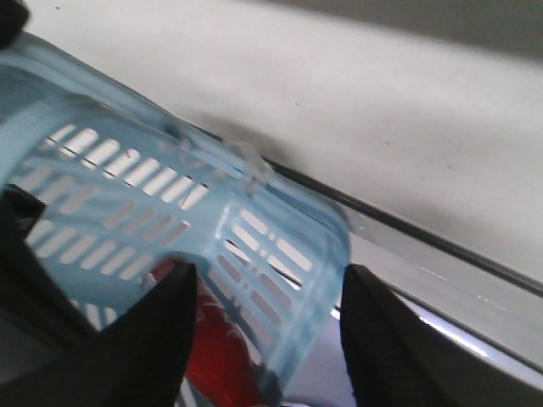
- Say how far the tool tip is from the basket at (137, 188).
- around 8.9 inches
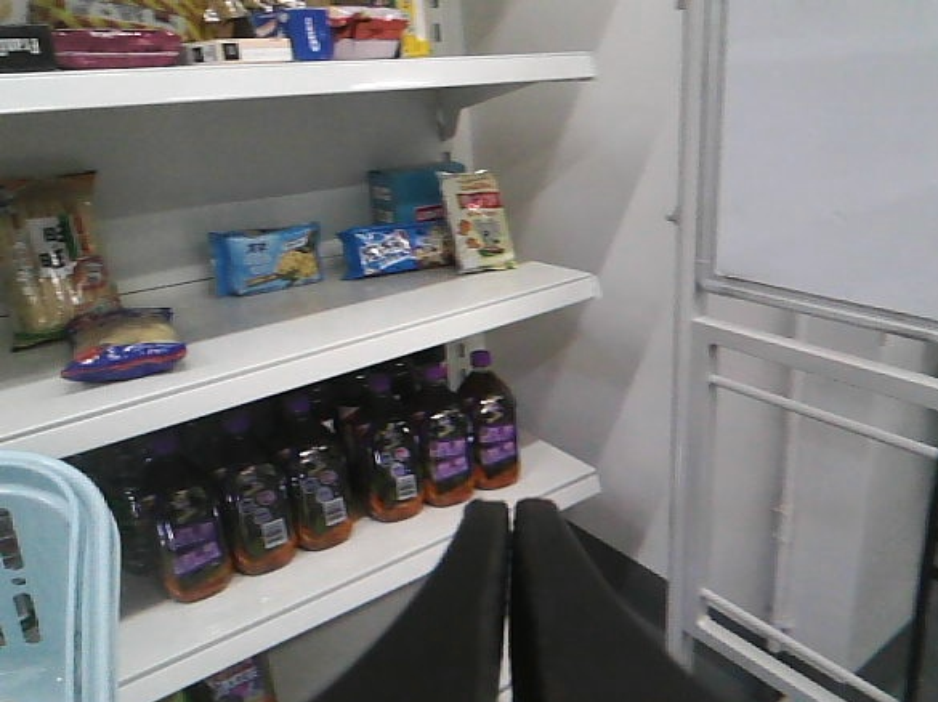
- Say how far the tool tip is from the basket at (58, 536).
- around 11.0 inches
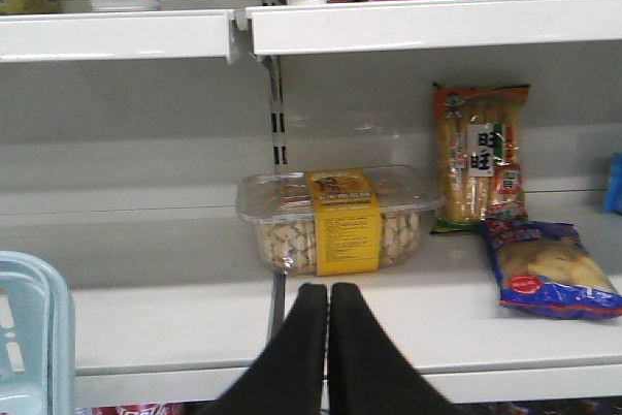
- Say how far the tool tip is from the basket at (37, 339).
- around 9.9 inches
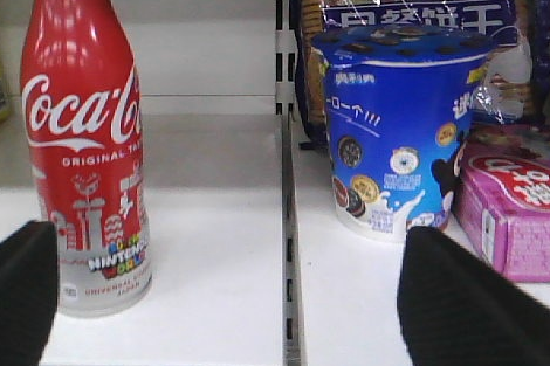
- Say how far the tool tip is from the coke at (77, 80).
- around 5.7 inches
